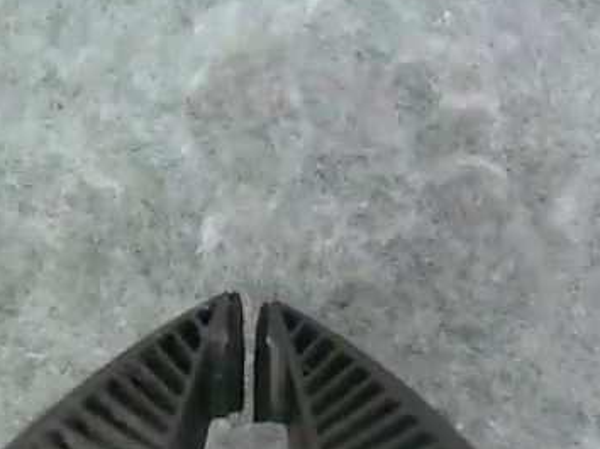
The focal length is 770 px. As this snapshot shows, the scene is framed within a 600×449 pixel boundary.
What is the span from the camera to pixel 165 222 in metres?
0.165

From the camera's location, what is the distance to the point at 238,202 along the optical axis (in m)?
0.171

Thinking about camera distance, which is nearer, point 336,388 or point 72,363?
point 336,388

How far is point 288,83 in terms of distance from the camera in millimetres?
182

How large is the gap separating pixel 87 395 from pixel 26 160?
76 millimetres

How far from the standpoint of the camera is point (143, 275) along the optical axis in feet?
0.530

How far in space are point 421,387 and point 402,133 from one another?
0.196 feet

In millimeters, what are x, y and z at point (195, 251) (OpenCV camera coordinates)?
(-22, 6, 166)

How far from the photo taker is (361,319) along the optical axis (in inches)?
6.75

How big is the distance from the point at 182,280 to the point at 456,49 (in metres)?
0.093

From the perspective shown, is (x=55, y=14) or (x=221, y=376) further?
(x=55, y=14)

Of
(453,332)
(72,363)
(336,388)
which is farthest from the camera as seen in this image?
(453,332)

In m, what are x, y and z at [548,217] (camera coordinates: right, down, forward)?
(0.061, -0.002, 0.191)

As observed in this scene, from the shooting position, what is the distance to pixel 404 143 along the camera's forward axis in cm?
18.6

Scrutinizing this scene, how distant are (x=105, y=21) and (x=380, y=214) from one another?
0.078m

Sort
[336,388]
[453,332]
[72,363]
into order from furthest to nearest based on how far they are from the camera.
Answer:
[453,332] > [72,363] > [336,388]

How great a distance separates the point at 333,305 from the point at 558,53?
95 millimetres

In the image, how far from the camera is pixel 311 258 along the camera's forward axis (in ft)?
0.565

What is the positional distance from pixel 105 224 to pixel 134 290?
15 mm

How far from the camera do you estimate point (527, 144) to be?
19.5cm

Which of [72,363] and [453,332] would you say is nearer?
[72,363]

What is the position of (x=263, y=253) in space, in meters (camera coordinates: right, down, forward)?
(-0.008, 0.006, 0.170)

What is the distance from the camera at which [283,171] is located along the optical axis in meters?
0.176
